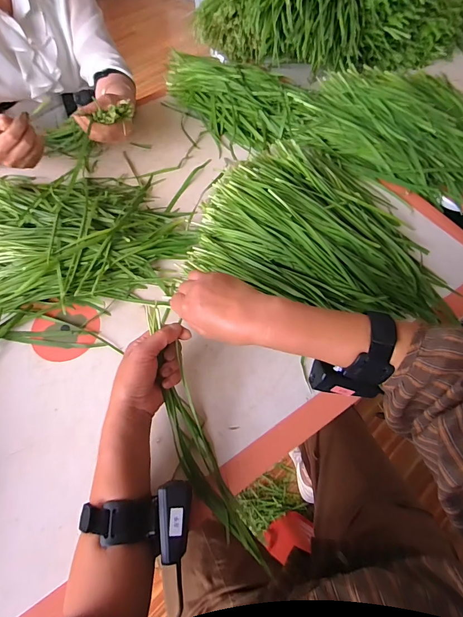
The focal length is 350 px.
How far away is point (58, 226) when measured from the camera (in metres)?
0.548

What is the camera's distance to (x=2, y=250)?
533 millimetres

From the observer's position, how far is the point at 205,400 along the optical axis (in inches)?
17.45

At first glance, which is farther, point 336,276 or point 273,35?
point 273,35

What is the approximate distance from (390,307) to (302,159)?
28.3 cm

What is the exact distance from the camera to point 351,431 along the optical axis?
60.8cm

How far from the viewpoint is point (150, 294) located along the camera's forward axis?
526mm

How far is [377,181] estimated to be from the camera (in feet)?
2.117

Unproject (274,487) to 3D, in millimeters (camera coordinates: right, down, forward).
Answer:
(124, 522, 1019)

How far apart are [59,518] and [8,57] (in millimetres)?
846

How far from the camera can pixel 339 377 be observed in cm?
36.8

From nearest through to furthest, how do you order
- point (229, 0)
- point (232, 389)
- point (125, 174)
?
point (232, 389)
point (125, 174)
point (229, 0)

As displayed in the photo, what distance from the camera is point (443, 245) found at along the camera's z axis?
1.839 feet

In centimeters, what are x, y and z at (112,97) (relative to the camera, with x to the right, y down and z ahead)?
(-20.6, -36.6, 60.8)

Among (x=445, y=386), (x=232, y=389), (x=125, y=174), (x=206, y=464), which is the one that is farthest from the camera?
(x=125, y=174)

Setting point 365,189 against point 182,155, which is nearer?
point 365,189

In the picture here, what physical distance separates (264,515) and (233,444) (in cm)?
69.3

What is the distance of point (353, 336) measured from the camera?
1.065ft

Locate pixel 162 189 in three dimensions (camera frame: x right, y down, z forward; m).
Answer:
(-0.128, -0.220, 0.646)

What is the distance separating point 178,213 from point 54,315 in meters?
0.260

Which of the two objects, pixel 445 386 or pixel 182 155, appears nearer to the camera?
pixel 445 386

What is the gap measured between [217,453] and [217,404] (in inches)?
2.22

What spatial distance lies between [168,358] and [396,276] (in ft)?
1.138
